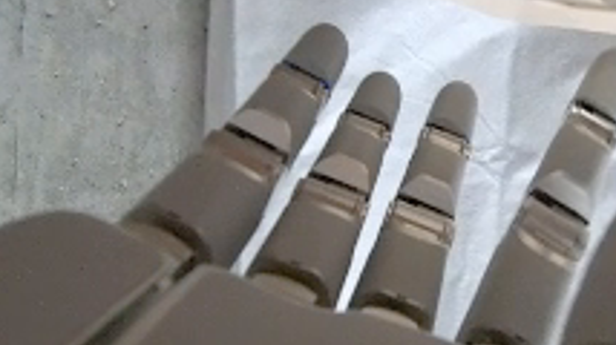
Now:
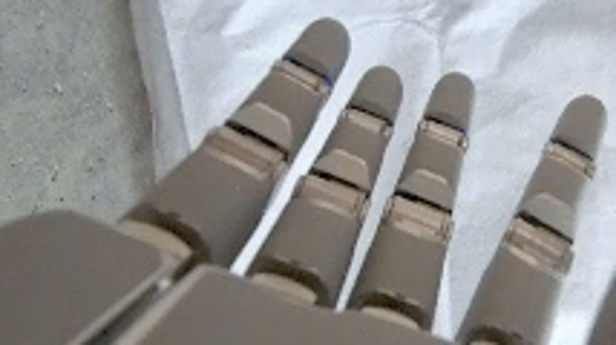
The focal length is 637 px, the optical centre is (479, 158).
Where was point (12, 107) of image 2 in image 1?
[78, 201]
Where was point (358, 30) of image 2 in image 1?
hidden
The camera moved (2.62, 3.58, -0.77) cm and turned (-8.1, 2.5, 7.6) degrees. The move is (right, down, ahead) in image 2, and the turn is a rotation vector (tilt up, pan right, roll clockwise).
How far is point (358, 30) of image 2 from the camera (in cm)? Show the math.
Same point in image 1: hidden, so can't triangulate
Estimated depth: about 52.9 cm
